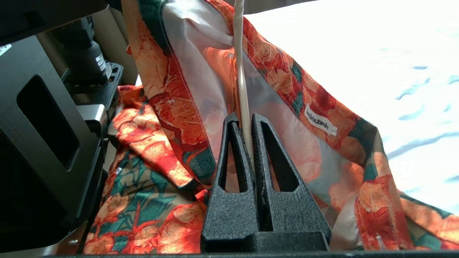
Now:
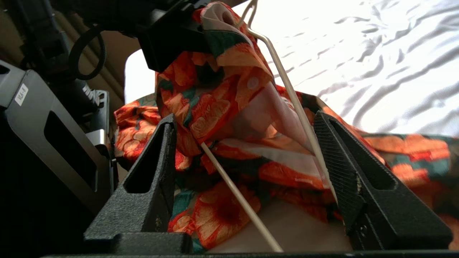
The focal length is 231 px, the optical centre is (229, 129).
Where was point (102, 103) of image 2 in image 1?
[112, 77]
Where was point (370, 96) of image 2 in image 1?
[398, 144]
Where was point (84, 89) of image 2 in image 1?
[97, 58]
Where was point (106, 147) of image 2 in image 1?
[100, 123]
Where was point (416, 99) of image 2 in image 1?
[455, 163]
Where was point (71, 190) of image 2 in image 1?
[34, 167]
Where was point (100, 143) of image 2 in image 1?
[94, 119]
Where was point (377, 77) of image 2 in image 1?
[411, 124]
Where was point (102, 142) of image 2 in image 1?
[96, 117]
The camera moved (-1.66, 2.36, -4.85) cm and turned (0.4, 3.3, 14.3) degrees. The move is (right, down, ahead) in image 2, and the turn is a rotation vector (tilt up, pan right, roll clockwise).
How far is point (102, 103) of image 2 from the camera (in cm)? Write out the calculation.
Same point in image 1: (112, 77)
Lens distortion: small
With the camera's turn undone = (112, 77) rotated by (-0.4, -3.3, -14.3) degrees = (86, 110)
Disparity in x = 86 - 102 = -16 px
Pixels from centre = 86 - 229 = -143 px
Depth = (focal length * move right - pixels from centre * move ahead) / disparity = (231 * (-1.66) - (-143) * (-4.85)) / (-16) = (-383.46 - 693.55) / (-16) = -1077.01 / (-16) = 67.3 cm
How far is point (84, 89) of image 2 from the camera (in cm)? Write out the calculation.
Same point in image 1: (97, 58)
Lens distortion: small
With the camera's turn undone = (97, 58) rotated by (-0.4, -3.3, -14.3) degrees = (65, 95)
Disparity in x = 65 - 84 = -19 px
Pixels from centre = 65 - 229 = -164 px
Depth = (focal length * move right - pixels from centre * move ahead) / disparity = (231 * (-1.66) - (-164) * (-4.85)) / (-19) = (-383.46 - 795.4) / (-19) = -1178.86 / (-19) = 62.0 cm
